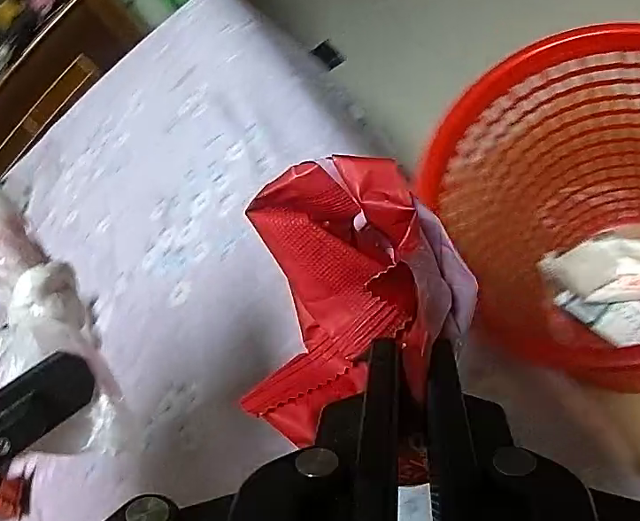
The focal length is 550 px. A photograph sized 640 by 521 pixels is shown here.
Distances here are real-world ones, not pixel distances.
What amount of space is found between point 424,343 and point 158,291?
1.159ft

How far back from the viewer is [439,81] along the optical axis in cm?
154.4

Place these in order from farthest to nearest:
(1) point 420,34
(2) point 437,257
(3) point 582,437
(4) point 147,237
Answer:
1. (1) point 420,34
2. (4) point 147,237
3. (3) point 582,437
4. (2) point 437,257

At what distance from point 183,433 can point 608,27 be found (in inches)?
14.46

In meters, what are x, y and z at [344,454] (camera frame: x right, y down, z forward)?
(0.003, 0.032, 0.087)

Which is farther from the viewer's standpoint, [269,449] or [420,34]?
[420,34]

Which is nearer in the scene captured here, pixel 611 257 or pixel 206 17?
pixel 611 257

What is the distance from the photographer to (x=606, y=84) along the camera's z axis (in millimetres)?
293

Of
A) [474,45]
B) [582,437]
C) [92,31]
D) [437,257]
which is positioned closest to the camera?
[437,257]

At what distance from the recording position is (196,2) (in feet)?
2.56

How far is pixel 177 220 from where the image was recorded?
46.7 cm

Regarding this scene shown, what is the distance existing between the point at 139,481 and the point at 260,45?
451mm

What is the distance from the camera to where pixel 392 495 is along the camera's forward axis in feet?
0.25

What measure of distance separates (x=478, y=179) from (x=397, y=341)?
0.22m

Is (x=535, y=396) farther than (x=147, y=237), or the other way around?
(x=147, y=237)

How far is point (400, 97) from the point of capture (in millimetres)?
1596

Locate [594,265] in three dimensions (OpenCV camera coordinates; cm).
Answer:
(17.8, 0.6, 32.3)

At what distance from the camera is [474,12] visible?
1.63m

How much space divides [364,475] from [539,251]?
0.32 meters

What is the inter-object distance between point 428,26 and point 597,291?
5.307 ft

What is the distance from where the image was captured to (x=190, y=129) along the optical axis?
21.41 inches

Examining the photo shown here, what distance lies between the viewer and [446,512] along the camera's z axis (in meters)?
0.07

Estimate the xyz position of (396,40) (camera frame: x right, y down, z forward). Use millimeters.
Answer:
(252, -764, 1770)
